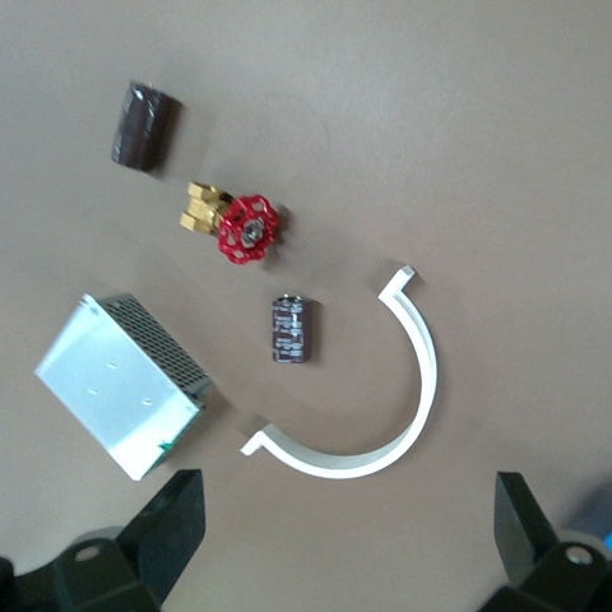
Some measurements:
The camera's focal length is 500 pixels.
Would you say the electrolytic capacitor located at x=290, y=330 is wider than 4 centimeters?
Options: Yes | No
No
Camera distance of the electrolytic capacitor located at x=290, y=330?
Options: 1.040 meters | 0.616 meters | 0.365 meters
0.365 meters
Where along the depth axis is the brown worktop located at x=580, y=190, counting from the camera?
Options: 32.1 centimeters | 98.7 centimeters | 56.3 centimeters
32.1 centimeters
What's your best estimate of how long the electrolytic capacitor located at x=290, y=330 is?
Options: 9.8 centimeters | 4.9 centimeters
4.9 centimeters
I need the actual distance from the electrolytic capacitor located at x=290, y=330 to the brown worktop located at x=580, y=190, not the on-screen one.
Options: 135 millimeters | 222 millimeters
222 millimeters
